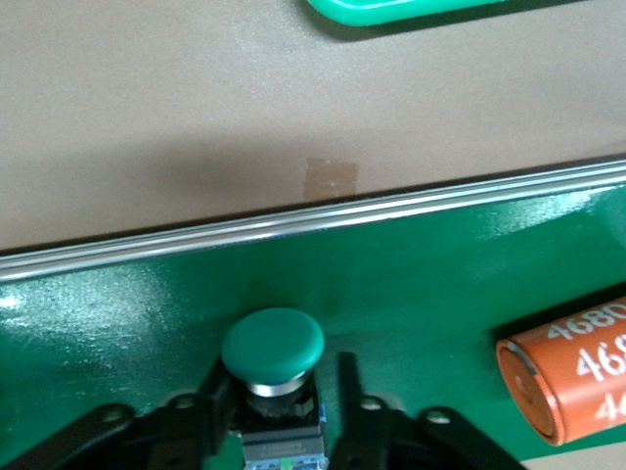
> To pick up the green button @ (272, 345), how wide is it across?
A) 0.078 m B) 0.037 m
B
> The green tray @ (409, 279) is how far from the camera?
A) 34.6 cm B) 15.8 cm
B
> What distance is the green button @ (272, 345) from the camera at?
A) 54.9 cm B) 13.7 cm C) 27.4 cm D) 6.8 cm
B
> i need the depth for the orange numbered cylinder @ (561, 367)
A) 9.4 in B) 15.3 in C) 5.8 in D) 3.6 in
C
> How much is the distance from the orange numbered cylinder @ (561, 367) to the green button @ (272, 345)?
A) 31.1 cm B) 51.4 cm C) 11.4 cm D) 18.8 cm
C
